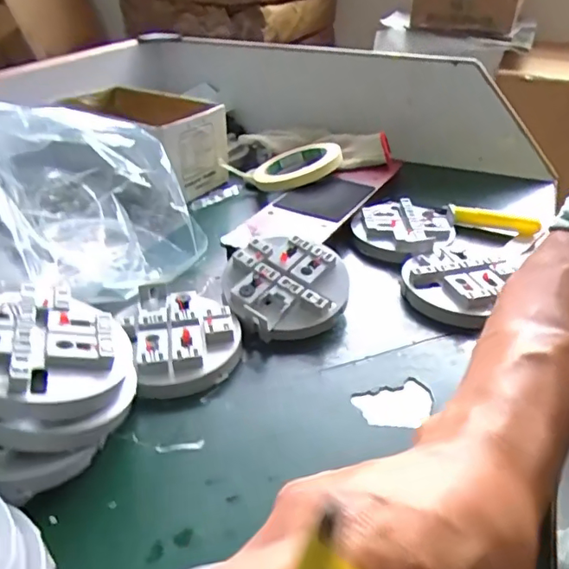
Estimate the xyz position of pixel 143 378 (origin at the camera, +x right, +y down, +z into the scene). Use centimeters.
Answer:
(-9.5, 6.3, 36.4)

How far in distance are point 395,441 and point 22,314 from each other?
0.241m

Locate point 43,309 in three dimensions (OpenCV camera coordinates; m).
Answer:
(-0.150, 0.015, 0.338)

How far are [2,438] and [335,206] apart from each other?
15.57 inches

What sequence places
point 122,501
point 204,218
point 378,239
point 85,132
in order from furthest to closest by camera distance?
point 204,218 → point 378,239 → point 85,132 → point 122,501

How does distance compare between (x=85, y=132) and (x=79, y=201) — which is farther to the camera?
(x=79, y=201)

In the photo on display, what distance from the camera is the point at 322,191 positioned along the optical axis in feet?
1.967

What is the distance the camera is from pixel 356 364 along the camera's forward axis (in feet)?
1.316

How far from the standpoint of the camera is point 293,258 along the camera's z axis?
450 mm

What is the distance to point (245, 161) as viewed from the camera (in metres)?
0.724

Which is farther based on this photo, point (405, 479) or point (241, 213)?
point (241, 213)

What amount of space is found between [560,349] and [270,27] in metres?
1.521

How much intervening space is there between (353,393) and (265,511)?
0.360 feet

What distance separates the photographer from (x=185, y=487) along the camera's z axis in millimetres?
311

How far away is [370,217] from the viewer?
56.0 centimetres

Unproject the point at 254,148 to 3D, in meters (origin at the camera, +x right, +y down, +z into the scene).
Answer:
(-0.039, -0.179, 0.710)

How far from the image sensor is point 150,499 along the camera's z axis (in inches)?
11.93

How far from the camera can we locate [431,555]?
0.158 meters

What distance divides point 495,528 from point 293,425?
189 mm

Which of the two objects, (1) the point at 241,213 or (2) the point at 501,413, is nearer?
(2) the point at 501,413

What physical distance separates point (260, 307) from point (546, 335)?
0.217 m

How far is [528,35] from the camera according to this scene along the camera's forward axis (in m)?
1.475

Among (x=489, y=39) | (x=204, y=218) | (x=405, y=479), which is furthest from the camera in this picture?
(x=489, y=39)
